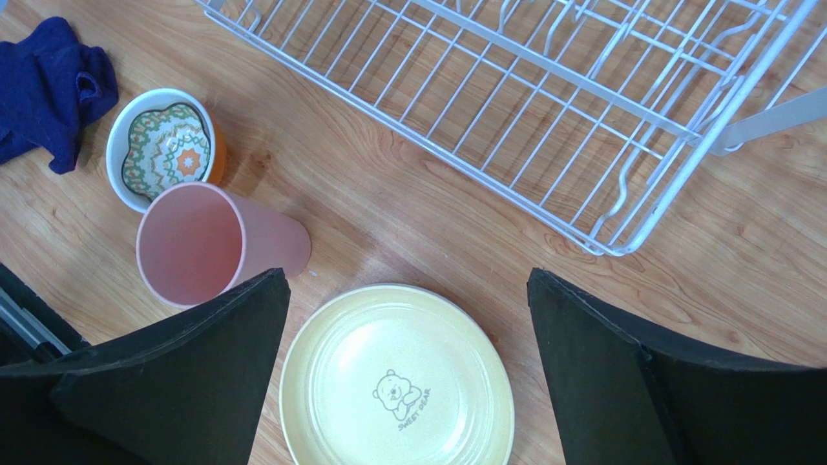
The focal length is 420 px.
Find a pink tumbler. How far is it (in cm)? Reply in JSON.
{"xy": [214, 237], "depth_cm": 34.6}
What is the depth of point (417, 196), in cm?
38.1
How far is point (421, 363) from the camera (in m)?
0.357
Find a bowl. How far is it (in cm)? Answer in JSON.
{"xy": [165, 144], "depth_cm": 41.9}
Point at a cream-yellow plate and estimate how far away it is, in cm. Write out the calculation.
Pixel: (395, 394)
Endpoints: (282, 374), (506, 374)
Apparent span = 506 − 282 = 224 px
True span ≈ 19.1 cm
Distance from the camera = focal length × true span ÷ apparent span = 420 × 19.1 ÷ 224 = 35.8 cm
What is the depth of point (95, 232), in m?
0.457
